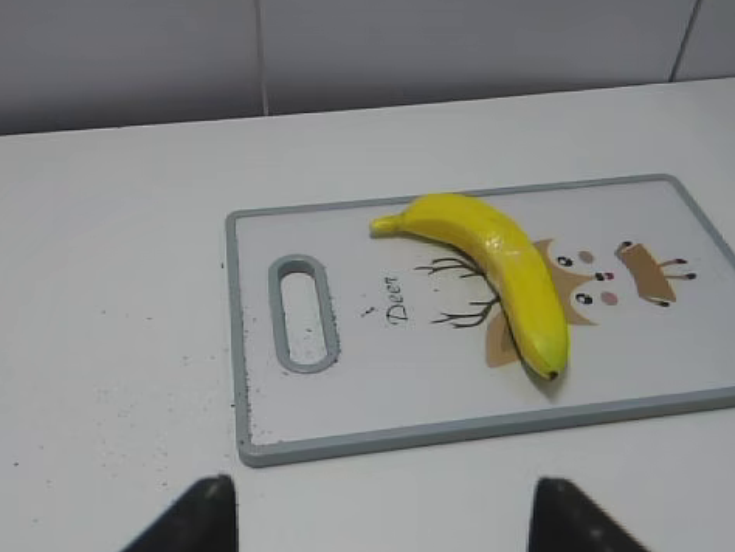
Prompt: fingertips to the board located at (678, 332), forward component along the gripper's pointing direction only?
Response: The board located at (678, 332) is 36.9 cm ahead.

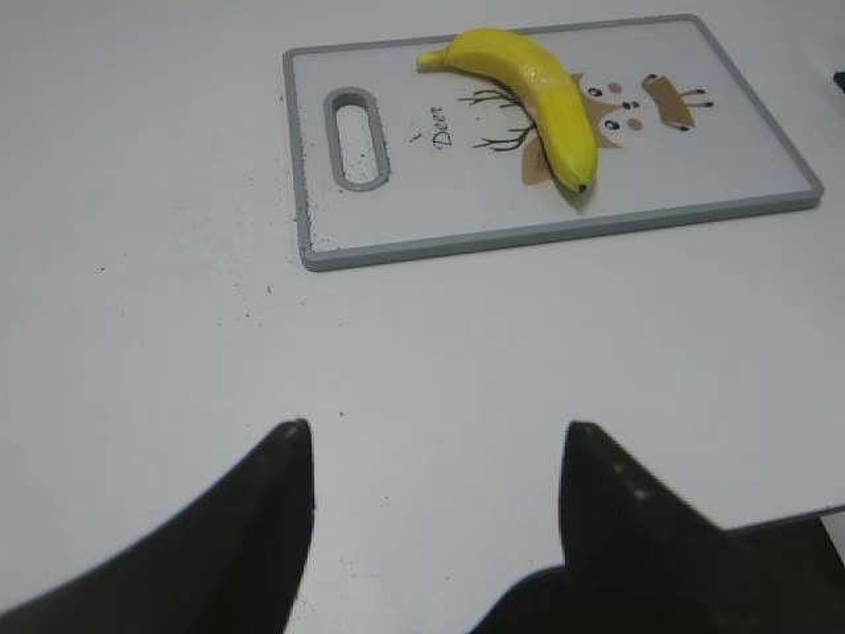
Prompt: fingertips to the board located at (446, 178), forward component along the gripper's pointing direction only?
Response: The board located at (446, 178) is 36.0 cm ahead.

